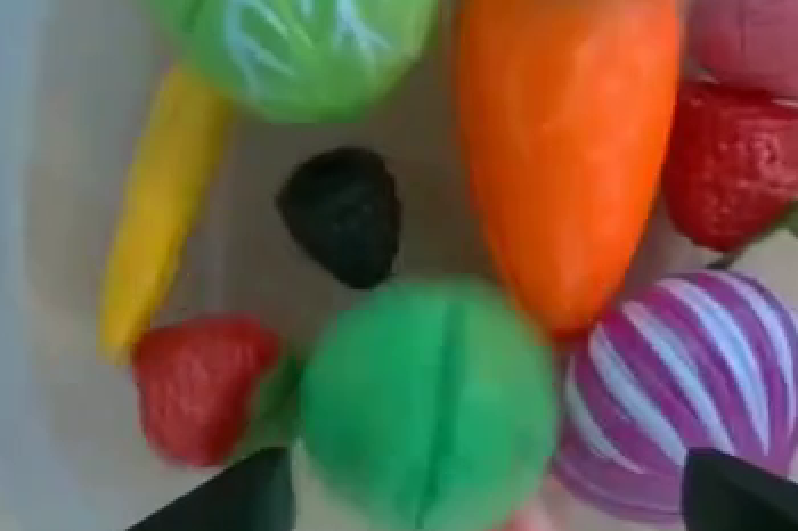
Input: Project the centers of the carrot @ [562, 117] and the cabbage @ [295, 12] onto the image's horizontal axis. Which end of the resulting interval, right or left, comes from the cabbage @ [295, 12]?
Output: Left
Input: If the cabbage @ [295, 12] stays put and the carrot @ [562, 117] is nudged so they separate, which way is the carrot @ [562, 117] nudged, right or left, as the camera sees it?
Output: Right
